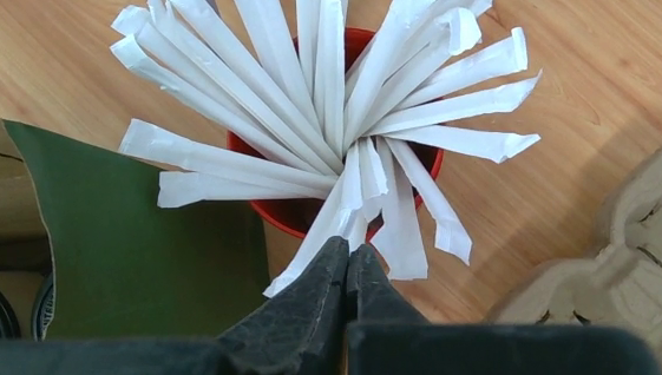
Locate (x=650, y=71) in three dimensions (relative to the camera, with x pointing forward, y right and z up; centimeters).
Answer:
(37.7, 25.1, 9.1)

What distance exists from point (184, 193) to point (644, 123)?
0.347 metres

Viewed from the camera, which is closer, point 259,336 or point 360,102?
point 259,336

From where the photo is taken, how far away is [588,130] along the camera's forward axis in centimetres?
37.7

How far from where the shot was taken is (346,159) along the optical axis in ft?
0.800

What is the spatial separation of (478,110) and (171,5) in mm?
131

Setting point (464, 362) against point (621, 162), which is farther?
point (621, 162)

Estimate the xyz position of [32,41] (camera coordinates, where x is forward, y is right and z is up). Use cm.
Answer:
(43.7, -24.6, 12.1)

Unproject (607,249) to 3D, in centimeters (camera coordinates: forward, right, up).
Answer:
(29.6, 16.9, -3.8)

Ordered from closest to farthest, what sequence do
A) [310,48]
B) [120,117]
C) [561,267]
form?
1. [310,48]
2. [561,267]
3. [120,117]

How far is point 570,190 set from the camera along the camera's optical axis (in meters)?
0.372

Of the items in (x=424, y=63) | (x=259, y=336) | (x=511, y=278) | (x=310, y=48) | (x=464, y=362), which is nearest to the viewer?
(x=464, y=362)

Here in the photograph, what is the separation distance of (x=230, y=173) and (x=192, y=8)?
6.8 cm

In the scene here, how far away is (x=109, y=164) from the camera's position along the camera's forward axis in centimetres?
17.4

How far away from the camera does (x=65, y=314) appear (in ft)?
0.443

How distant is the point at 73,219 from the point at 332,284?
85mm

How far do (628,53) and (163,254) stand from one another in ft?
1.222

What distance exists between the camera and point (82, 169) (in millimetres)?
157

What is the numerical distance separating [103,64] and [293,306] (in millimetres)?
398

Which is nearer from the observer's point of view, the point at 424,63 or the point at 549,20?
the point at 424,63

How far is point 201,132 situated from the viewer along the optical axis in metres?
0.411

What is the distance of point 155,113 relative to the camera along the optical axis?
417mm

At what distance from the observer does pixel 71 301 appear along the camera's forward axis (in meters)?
0.139
